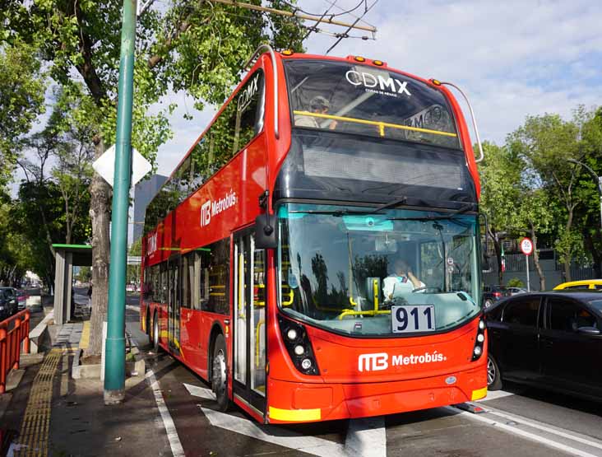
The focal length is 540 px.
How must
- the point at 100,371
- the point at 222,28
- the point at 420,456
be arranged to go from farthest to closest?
the point at 222,28 → the point at 100,371 → the point at 420,456

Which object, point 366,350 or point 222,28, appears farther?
point 222,28

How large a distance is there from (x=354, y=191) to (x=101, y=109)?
7.11 meters

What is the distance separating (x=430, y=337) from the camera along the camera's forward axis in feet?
18.7

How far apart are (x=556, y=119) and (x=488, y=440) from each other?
3234cm

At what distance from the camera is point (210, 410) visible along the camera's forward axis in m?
7.30

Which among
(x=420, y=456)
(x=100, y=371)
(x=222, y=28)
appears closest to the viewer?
(x=420, y=456)

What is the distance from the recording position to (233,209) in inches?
272

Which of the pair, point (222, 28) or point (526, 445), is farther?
point (222, 28)

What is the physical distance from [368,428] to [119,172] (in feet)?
17.1

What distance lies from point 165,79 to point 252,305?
864 centimetres

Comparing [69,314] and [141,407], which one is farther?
[69,314]

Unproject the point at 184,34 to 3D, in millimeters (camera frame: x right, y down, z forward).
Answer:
(-2496, -4163, 11547)

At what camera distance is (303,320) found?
5211 mm

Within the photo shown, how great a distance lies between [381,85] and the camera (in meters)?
6.48

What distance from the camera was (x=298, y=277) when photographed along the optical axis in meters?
5.34

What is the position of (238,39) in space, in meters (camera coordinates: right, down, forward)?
(-1.38, -4.13, 11.80)

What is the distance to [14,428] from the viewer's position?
21.4 ft

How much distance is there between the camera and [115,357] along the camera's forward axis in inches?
314

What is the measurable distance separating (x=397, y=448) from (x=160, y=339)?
28.5 ft

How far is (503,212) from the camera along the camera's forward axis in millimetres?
34406

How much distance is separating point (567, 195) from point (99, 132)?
3114 cm

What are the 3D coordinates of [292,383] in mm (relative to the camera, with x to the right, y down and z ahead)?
(-83, 1479, 5148)
